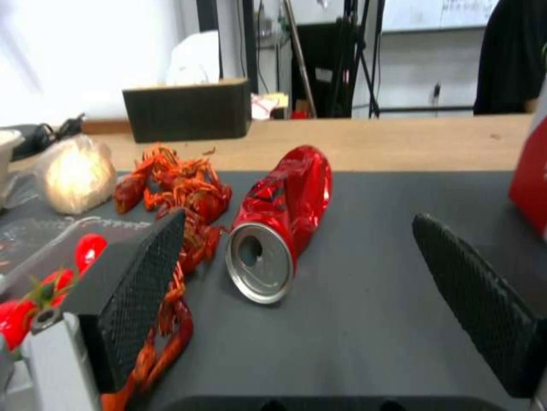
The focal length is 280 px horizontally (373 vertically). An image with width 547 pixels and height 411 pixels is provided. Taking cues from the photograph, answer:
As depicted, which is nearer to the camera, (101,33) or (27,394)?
(27,394)

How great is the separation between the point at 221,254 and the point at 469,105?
2843mm

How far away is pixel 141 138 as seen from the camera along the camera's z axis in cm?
55.3

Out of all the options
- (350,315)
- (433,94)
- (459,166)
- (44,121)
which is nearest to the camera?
(350,315)

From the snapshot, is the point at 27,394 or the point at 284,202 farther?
the point at 284,202

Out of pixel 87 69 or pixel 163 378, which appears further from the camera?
pixel 87 69

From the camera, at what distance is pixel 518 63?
133.1 cm

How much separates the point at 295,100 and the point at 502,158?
7.393ft

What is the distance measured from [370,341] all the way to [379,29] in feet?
7.543

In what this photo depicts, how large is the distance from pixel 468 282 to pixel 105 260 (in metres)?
0.115

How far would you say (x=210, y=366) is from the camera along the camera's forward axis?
0.184 m

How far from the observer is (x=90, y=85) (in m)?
0.607

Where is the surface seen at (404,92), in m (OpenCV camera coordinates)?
(1.147, -0.763, 2.441)

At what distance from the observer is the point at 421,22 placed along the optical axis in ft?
6.790

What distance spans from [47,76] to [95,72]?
0.173 m

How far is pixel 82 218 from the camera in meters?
0.343

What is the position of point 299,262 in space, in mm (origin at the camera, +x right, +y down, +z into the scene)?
(23, 37, 255)

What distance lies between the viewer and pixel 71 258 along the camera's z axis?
0.256 m

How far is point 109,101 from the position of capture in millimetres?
618

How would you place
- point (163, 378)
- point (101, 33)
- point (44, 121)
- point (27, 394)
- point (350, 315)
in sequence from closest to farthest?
point (27, 394)
point (163, 378)
point (350, 315)
point (101, 33)
point (44, 121)

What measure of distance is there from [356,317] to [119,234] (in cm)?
22.3

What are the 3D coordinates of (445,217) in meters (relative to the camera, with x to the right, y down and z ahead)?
(0.178, 0.008, 0.288)

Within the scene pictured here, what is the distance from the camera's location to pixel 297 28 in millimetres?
2375
